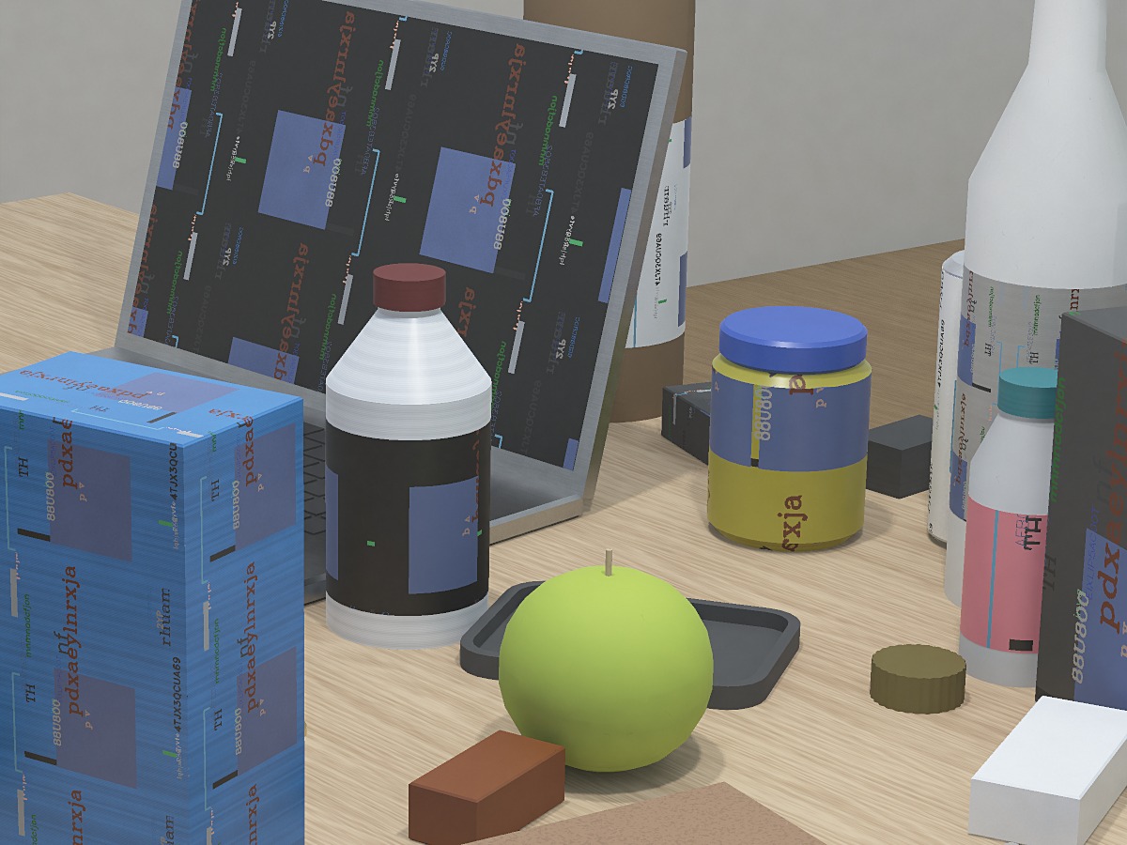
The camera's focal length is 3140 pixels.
Euclidean the cap at (918, 679)–the bottle at (1009, 532) = 0.07 m
the jar at (789, 428) distance from viewpoint = 1.42 m
sensor-to-cap at (918, 679) distance = 1.25 m
distance from camera to the bottle at (1009, 532) = 1.27 m
depth of the spot at pixel (374, 671) = 1.29 m
the spot at pixel (920, 9) depth = 4.59 m
the spot at pixel (284, 291) z-depth = 1.62 m
sensor-to-spot at pixel (1103, 396) distance = 1.20 m
